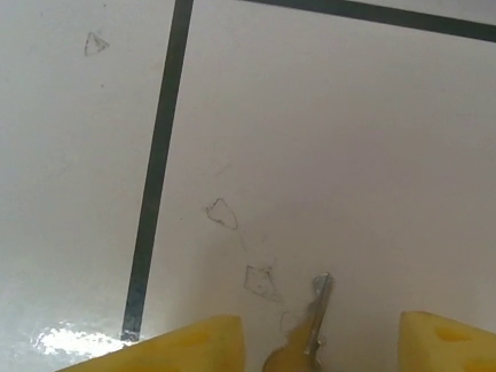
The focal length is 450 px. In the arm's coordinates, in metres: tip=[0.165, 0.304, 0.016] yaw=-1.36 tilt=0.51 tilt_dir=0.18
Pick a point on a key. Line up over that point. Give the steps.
Key: pixel (314, 324)
Where the gripper would land: (320, 327)
Error right in the image: about -0.001 m
Error up in the image: about 0.000 m
Image right, in the arm's axes = (cos(yaw), sin(yaw)) = (cos(-1.36), sin(-1.36)) = (0.209, -0.978)
Image up, in the arm's axes = (-sin(yaw), cos(yaw)) = (0.978, 0.209)
Move = error right * image right + error up * image up = -0.001 * (0.209, -0.978) + 0.000 * (0.978, 0.209) = (0.000, 0.001) m
Target = tip + move = (0.165, 0.304) + (0.000, 0.001) = (0.165, 0.305) m
Distance to move = sqrt(0.000^2 + 0.001^2) = 0.001 m
Lined up to begin with (within 0.02 m)? 0.001 < 0.02, so yes
